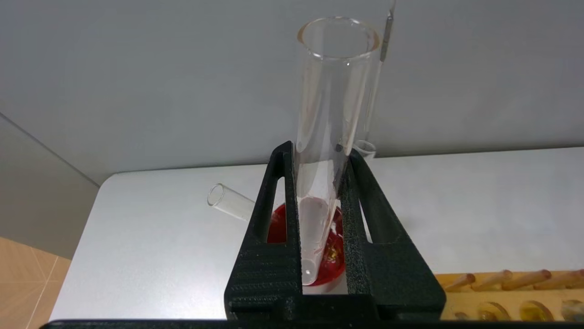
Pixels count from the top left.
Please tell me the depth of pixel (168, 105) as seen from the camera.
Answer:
About 12.9 inches
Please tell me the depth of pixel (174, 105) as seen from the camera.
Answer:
About 12.9 inches
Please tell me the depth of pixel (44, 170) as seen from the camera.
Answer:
About 17.0 inches
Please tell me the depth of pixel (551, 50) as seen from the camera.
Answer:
About 10.8 inches
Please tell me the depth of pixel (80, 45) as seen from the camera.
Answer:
About 10.3 inches
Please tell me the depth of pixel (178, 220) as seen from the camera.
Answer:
About 15.1 inches
